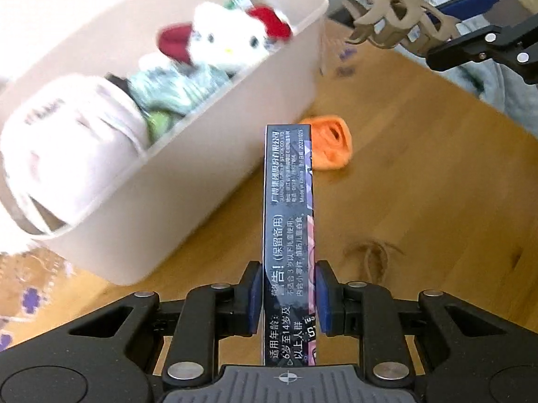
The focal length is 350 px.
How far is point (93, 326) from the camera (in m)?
0.076
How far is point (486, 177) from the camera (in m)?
0.337
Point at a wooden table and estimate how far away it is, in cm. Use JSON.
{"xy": [477, 208], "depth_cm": 31.8}
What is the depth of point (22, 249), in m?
0.290
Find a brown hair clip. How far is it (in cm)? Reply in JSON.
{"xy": [400, 15], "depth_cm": 20.4}
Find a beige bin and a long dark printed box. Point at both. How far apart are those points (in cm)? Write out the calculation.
Beige bin: at (215, 161), depth ≈ 24.9 cm
Long dark printed box: at (289, 208), depth ≈ 14.3 cm
Difference in the image plane ≈ 6.1 cm
Depth difference = 24.9 − 14.3 = 10.6 cm
Distance = √(difference in the image plane² + depth difference²) = √(6.1² + 10.6²) = 12.2 cm
